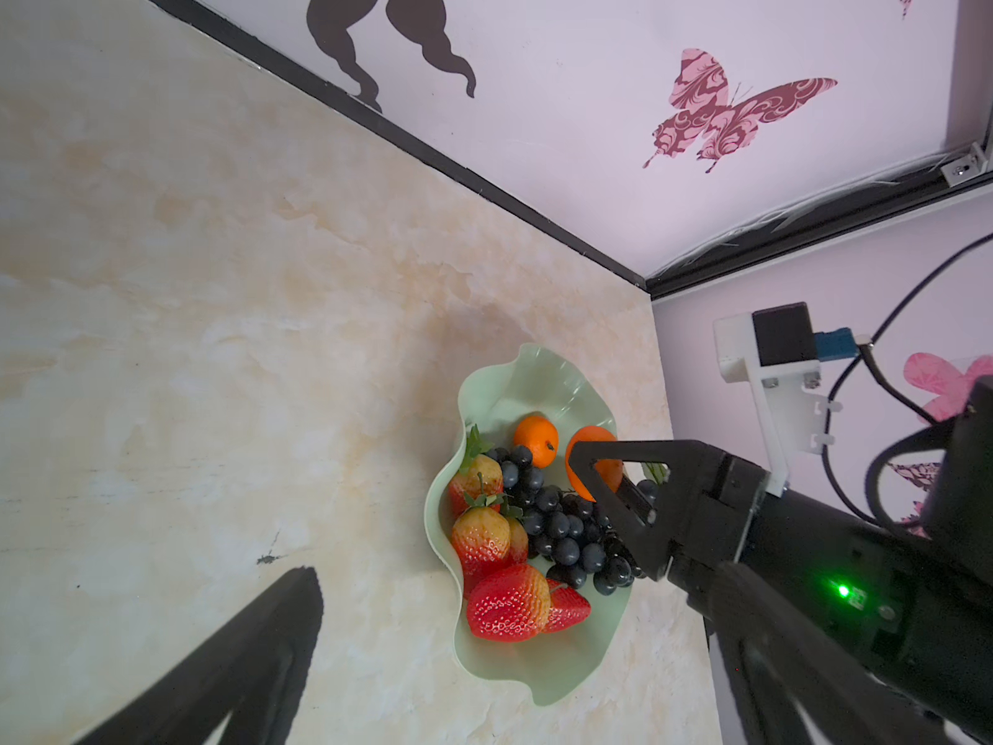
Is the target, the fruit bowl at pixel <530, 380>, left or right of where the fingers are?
Pretty sure it's right.
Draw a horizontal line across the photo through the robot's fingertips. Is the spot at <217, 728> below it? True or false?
True.
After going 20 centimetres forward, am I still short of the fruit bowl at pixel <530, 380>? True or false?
true
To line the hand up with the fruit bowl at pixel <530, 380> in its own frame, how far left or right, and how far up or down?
You'd move 1.8 centimetres right and 8.8 centimetres down.
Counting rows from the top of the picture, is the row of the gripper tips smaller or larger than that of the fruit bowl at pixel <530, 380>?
The row number is larger for the gripper tips.
